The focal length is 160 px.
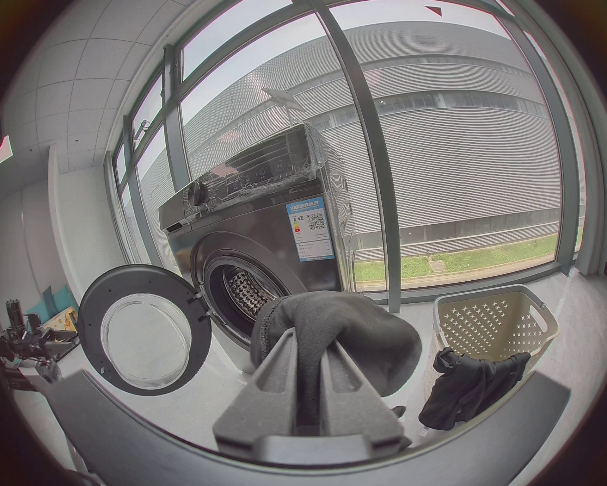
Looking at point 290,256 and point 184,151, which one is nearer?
point 290,256

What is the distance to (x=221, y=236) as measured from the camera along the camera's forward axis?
1.233ft

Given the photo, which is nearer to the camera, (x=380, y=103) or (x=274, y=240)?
(x=274, y=240)

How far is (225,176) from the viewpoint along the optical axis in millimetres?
310

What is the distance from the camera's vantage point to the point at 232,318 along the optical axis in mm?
534

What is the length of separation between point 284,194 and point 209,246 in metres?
0.278

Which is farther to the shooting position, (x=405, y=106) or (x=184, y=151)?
(x=184, y=151)

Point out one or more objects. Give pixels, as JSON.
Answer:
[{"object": "cloth", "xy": [354, 322]}, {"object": "basket", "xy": [493, 316]}]

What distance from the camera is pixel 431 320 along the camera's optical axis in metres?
0.690

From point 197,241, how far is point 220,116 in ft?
3.727

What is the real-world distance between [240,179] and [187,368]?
63.5 centimetres

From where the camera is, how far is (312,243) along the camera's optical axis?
11.51 inches

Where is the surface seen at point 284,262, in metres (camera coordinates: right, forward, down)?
(-0.042, 0.330, 0.041)

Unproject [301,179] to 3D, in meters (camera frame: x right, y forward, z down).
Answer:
(-0.005, 0.256, -0.102)

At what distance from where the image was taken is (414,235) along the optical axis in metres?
0.797

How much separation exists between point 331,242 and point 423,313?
0.872m

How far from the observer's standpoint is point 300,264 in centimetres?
31.7

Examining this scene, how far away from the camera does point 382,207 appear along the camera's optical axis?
27.31 inches
